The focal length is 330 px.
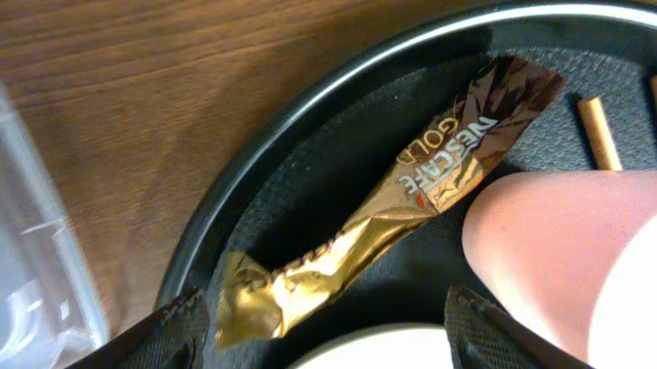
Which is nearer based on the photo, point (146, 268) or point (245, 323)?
point (245, 323)

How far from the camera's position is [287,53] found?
152mm

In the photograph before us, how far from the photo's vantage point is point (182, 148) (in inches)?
6.05

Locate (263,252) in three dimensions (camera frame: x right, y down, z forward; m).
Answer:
(-0.032, 0.032, 0.159)

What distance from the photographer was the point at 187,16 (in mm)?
146

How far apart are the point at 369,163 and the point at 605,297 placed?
98 millimetres

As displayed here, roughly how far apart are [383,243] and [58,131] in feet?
0.500

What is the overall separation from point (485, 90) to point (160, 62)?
14.4 cm

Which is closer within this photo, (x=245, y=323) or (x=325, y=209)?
(x=245, y=323)

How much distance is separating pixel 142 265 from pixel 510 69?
191mm

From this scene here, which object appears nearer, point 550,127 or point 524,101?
point 524,101

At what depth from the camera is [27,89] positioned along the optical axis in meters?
0.144

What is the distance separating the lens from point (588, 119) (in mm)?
162

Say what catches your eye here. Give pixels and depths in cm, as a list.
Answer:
- gold-brown coffee sachet (411, 195): 14.1 cm
- pink cup (565, 246): 9.7 cm

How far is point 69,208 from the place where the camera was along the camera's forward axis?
0.152 m

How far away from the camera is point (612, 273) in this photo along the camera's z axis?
8.2 cm

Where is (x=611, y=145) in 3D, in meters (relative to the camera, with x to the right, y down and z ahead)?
(0.140, -0.020, 0.164)

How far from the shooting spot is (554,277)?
0.317 ft
